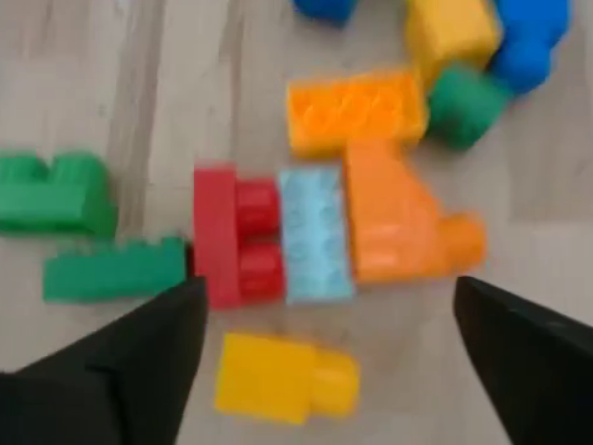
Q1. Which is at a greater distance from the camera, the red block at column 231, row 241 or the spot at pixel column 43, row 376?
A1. The red block at column 231, row 241

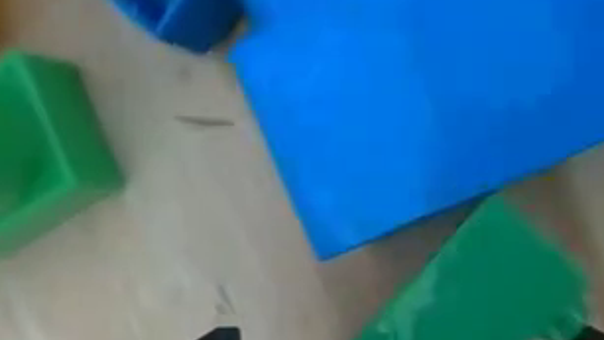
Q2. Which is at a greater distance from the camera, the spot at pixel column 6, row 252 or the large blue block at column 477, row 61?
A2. The spot at pixel column 6, row 252

